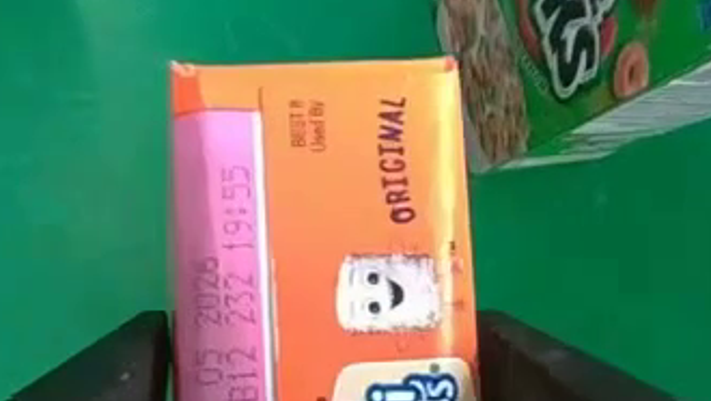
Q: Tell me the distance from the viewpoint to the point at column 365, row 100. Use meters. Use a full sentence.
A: The range from the camera to the point at column 365, row 100 is 0.10 meters.
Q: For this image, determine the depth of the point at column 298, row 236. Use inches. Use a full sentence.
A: The range from the camera to the point at column 298, row 236 is 4 inches.
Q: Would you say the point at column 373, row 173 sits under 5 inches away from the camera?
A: Yes
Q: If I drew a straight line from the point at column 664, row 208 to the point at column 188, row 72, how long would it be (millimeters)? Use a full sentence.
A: Taking depth into account, the point at column 664, row 208 and the point at column 188, row 72 are 198 millimeters apart.
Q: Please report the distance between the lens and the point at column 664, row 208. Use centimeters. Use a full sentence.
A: The camera sees the point at column 664, row 208 at a depth of 25 centimeters.
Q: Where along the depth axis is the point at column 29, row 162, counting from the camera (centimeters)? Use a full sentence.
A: The point at column 29, row 162 appears at a camera distance of 20 centimeters.
